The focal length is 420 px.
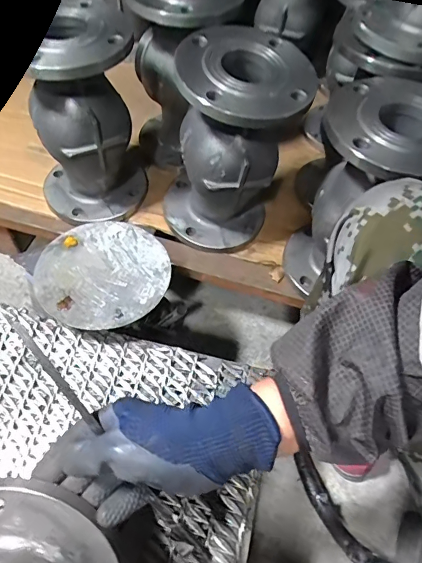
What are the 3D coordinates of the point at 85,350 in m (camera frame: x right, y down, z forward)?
(-0.156, 0.085, 0.527)

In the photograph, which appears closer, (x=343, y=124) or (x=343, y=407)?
(x=343, y=407)

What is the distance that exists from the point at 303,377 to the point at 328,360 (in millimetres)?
26

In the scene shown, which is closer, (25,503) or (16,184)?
(25,503)

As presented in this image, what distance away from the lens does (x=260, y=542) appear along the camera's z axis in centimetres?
60.3

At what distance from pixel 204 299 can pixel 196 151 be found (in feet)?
1.04

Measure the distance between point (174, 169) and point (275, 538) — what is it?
62.0cm

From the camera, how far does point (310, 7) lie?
2.510 ft

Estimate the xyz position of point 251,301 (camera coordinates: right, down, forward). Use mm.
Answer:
(80, 39, 824)

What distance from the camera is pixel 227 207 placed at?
62.9cm

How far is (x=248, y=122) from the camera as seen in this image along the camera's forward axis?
0.47m

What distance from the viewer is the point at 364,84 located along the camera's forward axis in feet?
1.57

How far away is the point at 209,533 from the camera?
1.417ft

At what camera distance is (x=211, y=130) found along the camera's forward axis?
0.54m

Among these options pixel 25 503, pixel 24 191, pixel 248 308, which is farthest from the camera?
pixel 248 308

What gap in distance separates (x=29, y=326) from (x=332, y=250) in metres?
0.39

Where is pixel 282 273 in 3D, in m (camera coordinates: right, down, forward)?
(0.116, -0.013, 0.689)

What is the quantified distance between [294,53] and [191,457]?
1.525 ft

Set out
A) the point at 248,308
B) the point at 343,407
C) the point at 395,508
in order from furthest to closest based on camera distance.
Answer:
1. the point at 248,308
2. the point at 395,508
3. the point at 343,407

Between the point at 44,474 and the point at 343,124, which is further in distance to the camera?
the point at 343,124

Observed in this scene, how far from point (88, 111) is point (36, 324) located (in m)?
0.28

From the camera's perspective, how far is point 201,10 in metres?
0.59

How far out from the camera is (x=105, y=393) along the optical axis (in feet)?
1.65
